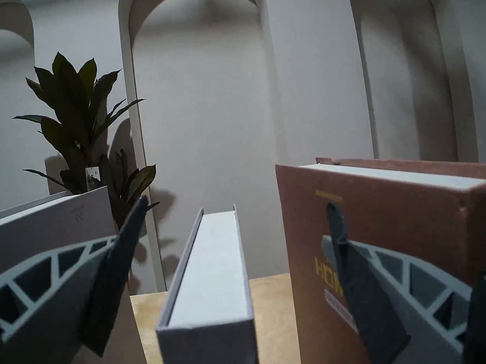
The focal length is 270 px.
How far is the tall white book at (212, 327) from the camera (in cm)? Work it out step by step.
Real span ≈ 2.9 cm
Edges: (157, 334), (253, 322)
Apparent span = √((253 − 157)² + (334 − 322)²) = 97 px
Depth = focal length × real span ÷ apparent span = 270 × 2.9 ÷ 97 = 8.1 cm
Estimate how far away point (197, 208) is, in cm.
162.9
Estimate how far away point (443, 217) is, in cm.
7.7
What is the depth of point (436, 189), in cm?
7.9
